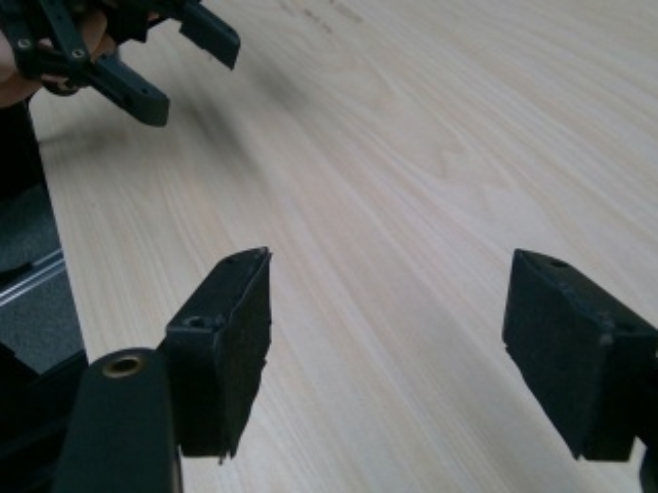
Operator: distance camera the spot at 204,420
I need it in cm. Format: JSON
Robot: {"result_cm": 7.2}
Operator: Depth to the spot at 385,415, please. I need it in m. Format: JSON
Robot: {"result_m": 0.207}
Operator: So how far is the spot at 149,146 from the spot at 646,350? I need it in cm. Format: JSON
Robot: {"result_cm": 36.0}
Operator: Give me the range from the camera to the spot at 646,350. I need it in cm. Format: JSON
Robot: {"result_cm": 6.6}
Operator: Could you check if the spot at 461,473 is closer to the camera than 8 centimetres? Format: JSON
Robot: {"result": false}
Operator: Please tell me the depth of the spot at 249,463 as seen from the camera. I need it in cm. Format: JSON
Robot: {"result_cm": 21.1}
